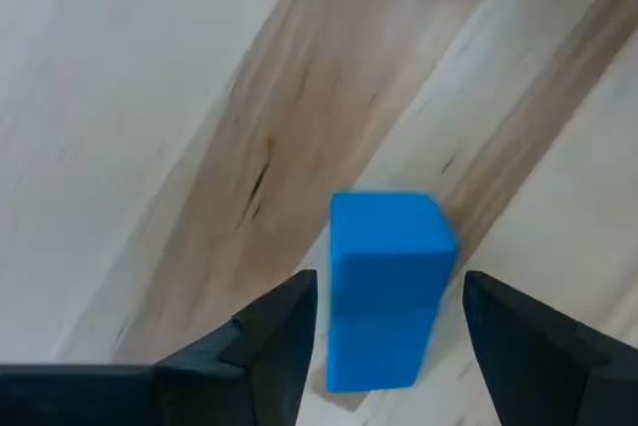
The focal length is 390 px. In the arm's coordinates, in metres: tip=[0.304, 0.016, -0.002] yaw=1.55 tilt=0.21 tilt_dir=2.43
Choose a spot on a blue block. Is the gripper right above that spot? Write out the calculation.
Blue block: at (385, 285)
Going straight down, the gripper lands at: (398, 290)
Error right in the image ≈ -0.005 m
Error up in the image ≈ 0.004 m
Image right, in the arm's axes = (cos(yaw), sin(yaw)) = (cos(1.55), sin(1.55)) = (0.021, 1.000)
Image up, in the arm's axes = (-sin(yaw), cos(yaw)) = (-1.000, 0.021)
Move = error right × image right + error up × image up = -0.005 × (0.021, 1.000) + 0.004 × (-1.000, 0.021) = (-0.004, -0.005) m
Goal = tip + move = (0.304, 0.016) + (-0.004, -0.005) = (0.300, 0.011) m
Length of the move = √((-0.004)² + (-0.005)²) = 0.006 m
Lined up (within 0.02 m)? 0.006 < 0.02, so yes
